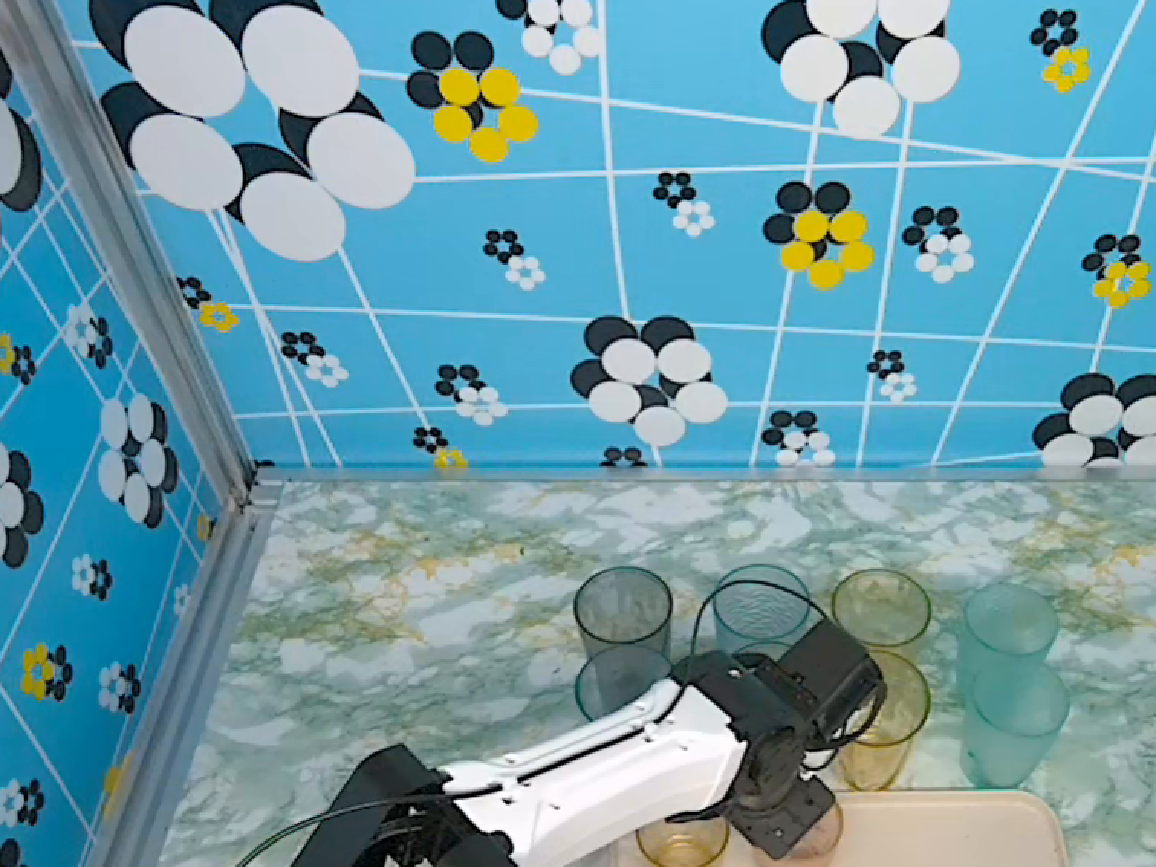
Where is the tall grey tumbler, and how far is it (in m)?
(641, 606), 0.965 m
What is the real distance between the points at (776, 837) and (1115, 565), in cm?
53.8
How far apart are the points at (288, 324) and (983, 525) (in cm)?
74.0
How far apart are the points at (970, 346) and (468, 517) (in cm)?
55.0
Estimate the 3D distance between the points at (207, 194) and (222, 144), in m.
0.055
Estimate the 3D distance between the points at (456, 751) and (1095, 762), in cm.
57.3
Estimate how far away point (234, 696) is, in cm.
105.2
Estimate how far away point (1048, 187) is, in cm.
101.3
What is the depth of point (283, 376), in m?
1.175
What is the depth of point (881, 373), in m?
1.182
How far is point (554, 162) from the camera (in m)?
0.994
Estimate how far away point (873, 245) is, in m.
1.062
